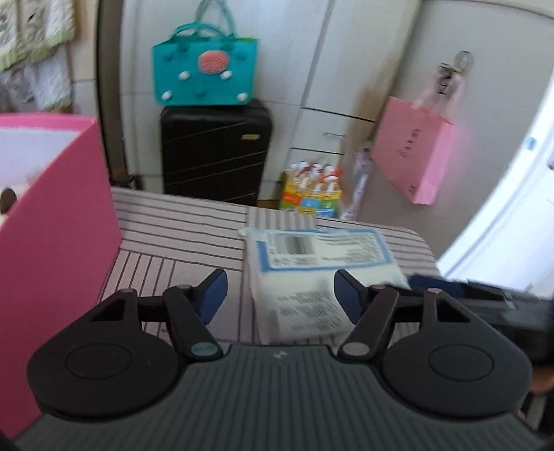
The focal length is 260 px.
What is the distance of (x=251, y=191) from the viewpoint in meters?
0.915

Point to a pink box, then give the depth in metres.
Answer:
(58, 215), 0.097 metres

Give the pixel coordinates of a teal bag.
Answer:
(206, 66)

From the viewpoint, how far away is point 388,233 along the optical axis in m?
0.282

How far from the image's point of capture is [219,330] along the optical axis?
164mm

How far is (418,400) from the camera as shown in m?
0.037

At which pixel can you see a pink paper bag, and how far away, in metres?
(411,153), 0.700 metres

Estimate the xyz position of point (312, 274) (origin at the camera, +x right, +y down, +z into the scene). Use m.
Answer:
(0.025, 0.046, 0.190)

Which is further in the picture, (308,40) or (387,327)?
(308,40)

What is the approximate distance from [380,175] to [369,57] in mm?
478

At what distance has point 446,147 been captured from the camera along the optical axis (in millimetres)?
591

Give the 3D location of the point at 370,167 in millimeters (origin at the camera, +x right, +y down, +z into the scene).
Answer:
(384, -195, 1024)

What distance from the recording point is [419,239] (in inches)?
11.52

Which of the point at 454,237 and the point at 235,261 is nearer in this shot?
the point at 235,261

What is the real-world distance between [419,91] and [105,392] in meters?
1.023

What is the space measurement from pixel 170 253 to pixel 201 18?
0.820 m

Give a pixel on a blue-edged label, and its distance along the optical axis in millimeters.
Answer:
(329, 248), 214 millimeters

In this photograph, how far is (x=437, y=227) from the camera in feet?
2.171

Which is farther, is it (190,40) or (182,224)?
(190,40)

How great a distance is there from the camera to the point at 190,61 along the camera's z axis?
23.36 inches

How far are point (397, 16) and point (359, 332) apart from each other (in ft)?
3.580

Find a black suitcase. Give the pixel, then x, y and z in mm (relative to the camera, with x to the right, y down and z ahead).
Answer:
(214, 149), at (-196, -197, 757)
